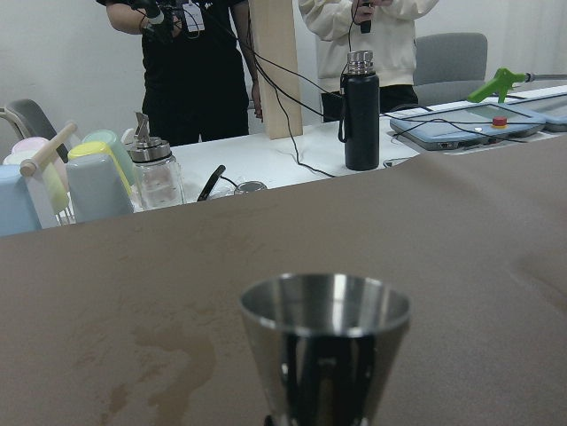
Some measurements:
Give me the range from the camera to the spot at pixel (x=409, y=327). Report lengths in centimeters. 28.2 cm.
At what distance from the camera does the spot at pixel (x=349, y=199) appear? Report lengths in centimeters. 47.8 cm.
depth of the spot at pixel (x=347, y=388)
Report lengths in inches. 7.1 in.
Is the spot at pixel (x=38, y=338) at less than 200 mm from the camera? No.
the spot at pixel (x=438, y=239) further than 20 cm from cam Yes.
